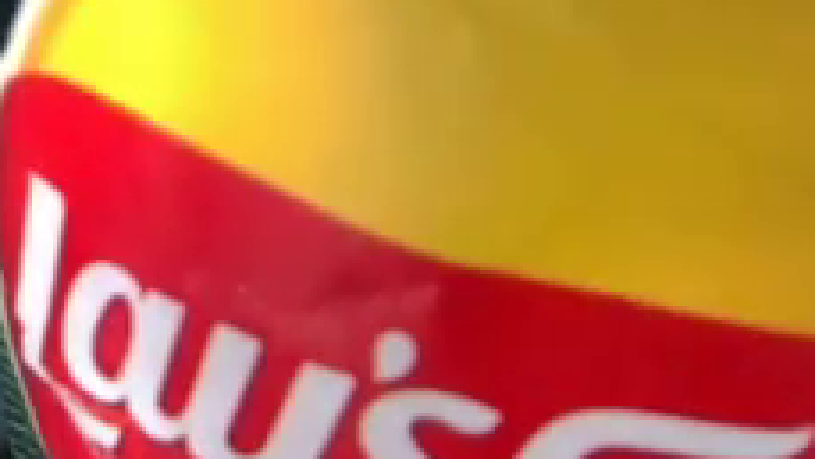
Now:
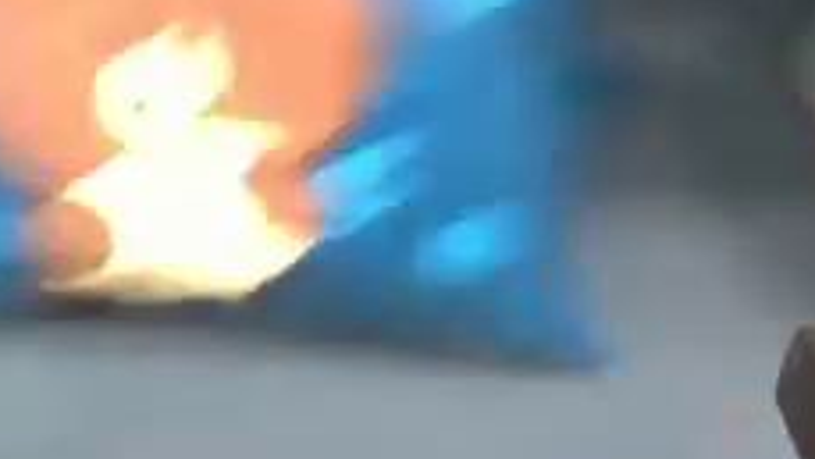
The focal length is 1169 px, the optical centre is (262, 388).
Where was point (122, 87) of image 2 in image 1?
out of view
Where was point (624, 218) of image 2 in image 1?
out of view
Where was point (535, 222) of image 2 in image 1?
out of view
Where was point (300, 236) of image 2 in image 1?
out of view
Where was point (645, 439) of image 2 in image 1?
out of view
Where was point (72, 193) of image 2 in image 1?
out of view
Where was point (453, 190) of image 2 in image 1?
out of view
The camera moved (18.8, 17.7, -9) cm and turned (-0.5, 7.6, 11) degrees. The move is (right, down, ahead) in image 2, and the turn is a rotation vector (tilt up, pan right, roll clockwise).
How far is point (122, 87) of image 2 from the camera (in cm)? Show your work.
Match in image 1: out of view, so can't triangulate
Depth ≈ 24.7 cm
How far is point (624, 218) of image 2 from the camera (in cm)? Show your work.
Match in image 1: out of view, so can't triangulate
Depth ≈ 34.1 cm
